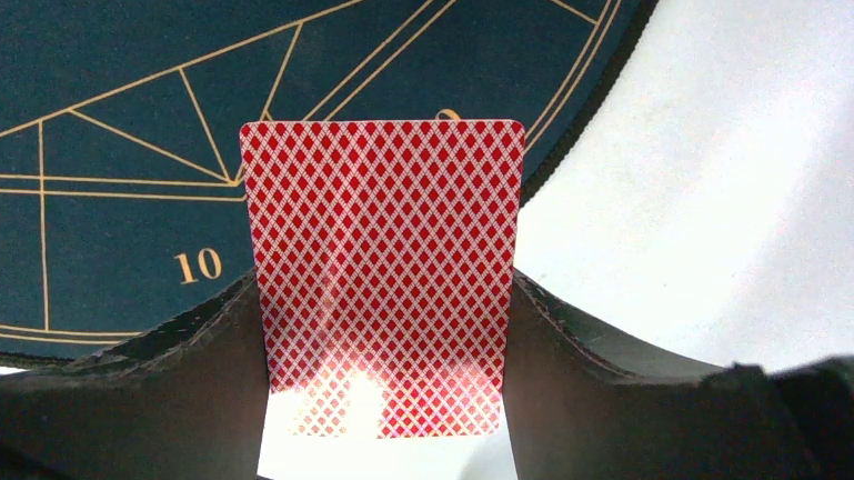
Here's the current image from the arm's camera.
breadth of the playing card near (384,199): 6.2 centimetres
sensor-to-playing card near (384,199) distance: 10.9 centimetres
